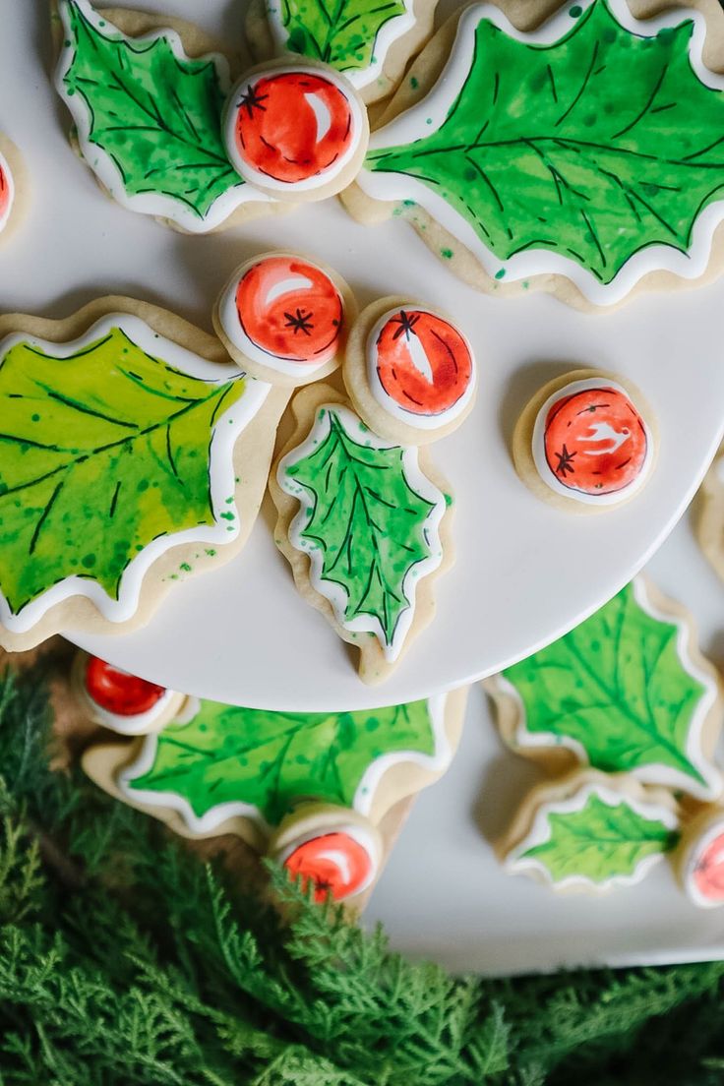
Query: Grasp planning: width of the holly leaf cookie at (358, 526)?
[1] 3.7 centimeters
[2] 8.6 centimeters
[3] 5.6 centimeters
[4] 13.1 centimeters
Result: 1
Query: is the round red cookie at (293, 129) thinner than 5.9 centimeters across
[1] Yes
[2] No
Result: 1
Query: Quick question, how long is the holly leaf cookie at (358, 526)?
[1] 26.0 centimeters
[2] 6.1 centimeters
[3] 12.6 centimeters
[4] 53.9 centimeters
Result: 2
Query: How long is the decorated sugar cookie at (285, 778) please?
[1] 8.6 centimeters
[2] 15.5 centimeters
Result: 1
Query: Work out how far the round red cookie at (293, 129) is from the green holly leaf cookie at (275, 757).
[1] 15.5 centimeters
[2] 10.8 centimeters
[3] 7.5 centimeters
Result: 1
